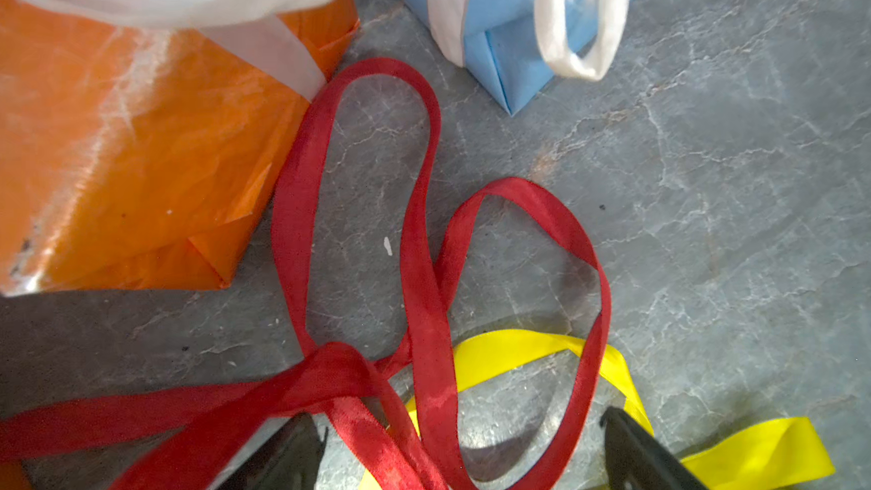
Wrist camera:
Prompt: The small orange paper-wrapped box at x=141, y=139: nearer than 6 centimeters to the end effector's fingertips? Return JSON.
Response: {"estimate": false}

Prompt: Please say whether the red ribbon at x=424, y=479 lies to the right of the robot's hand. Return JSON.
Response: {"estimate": false}

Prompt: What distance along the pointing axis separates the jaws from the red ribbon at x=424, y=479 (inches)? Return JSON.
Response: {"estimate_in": 1.1}

